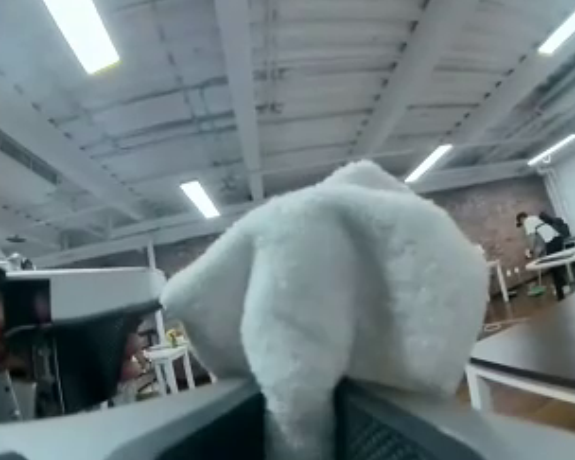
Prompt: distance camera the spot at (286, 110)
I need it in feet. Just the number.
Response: 9.5

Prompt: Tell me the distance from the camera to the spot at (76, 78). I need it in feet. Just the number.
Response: 5.8

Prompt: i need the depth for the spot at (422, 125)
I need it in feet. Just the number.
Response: 12.3

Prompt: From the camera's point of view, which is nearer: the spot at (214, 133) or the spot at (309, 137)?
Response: spot at (214, 133)

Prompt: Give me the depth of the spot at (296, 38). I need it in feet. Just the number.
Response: 6.5

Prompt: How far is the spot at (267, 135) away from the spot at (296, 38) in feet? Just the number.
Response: 4.6

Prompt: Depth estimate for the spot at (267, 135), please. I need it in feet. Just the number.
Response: 10.8

